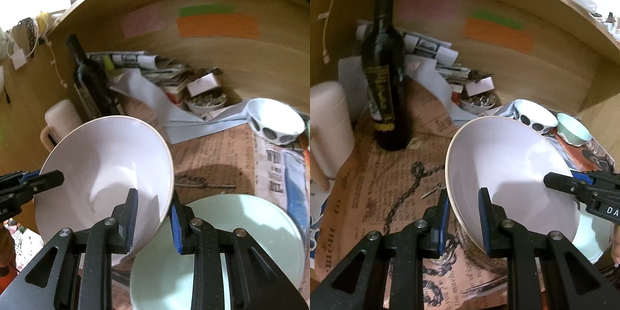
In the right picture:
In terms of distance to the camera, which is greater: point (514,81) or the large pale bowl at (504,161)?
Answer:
Point (514,81) is the more distant one.
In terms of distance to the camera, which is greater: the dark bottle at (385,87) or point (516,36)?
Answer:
Point (516,36) is the more distant one.
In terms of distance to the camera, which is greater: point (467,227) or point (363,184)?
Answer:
Point (363,184) is the more distant one.
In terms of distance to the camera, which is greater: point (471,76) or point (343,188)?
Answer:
Point (471,76) is the more distant one.
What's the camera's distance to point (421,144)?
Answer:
About 29.0 cm from the camera.
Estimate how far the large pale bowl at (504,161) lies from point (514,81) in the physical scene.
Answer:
Estimated: 36.6 cm.
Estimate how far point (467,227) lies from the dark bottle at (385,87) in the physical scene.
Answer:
roughly 20.8 cm
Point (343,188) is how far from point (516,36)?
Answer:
About 52.6 cm, straight-line.
